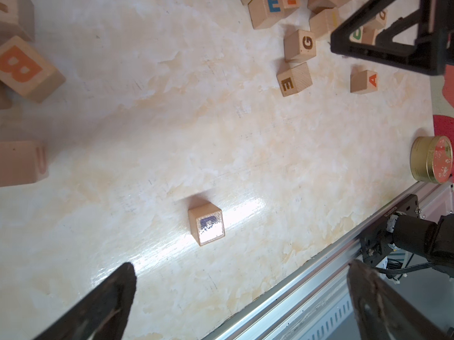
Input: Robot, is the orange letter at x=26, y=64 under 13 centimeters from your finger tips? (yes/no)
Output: No
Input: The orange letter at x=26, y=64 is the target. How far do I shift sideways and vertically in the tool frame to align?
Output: Left: 15.0 centimeters, up: 7.3 centimeters
